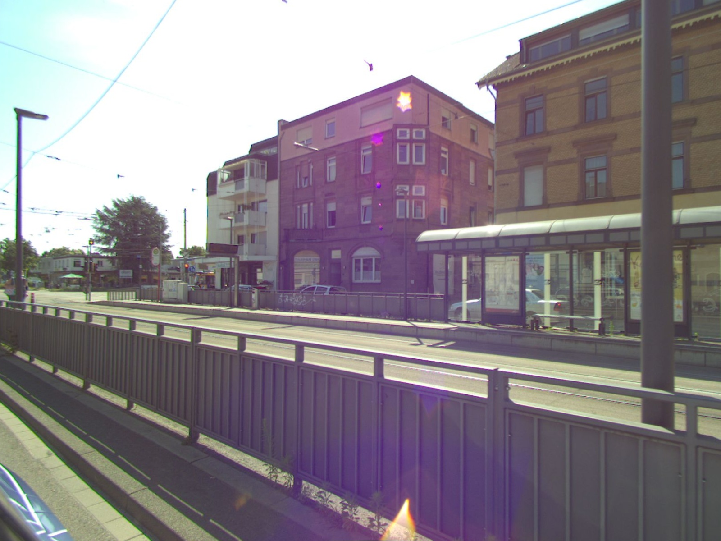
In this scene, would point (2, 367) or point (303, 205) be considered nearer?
point (2, 367)

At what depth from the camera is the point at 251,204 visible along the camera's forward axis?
135 feet

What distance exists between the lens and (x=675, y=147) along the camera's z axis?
5.32 feet

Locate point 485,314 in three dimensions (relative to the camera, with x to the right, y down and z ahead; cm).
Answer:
(398, 136, 1410)

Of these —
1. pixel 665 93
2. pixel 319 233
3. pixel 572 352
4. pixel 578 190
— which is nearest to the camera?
pixel 665 93

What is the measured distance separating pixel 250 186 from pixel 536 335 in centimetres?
3189

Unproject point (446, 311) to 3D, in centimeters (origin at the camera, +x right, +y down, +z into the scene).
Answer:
(294, 135, 1519)

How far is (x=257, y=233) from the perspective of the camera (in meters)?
40.3

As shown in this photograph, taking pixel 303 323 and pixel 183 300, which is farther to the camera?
pixel 183 300

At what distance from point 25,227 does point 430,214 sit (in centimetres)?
2410

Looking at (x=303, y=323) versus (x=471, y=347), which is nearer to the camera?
(x=471, y=347)

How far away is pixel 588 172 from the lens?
2171 cm

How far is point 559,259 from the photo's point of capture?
74.5ft

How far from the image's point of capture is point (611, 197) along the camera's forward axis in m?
20.4

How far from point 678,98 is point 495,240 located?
35.5 ft

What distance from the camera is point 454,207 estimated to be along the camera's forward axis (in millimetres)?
32204

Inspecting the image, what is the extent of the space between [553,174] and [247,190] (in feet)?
82.3

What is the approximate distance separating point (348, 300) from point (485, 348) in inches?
323

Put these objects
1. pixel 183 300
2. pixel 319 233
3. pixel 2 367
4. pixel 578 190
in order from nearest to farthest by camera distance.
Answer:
pixel 2 367
pixel 578 190
pixel 183 300
pixel 319 233

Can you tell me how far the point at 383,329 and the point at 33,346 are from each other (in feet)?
29.4

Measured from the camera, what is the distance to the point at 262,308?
22669 millimetres

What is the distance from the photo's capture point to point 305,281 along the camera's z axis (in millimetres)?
35131

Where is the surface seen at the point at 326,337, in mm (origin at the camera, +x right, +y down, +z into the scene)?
(-1013, 1948, 13468)
